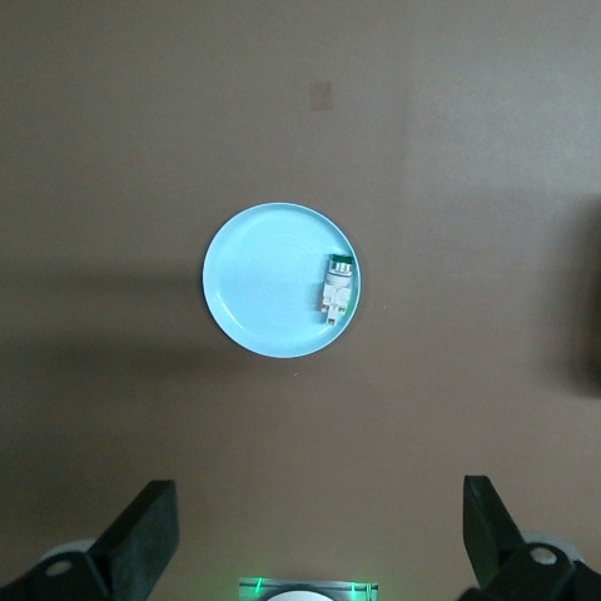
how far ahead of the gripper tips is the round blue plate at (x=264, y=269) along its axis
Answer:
Approximately 0.423 metres.
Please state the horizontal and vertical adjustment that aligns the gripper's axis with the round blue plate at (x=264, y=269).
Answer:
0.096 metres left, 0.068 metres up.
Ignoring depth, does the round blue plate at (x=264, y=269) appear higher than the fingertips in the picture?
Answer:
Yes.
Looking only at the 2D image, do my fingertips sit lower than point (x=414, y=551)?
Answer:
No.
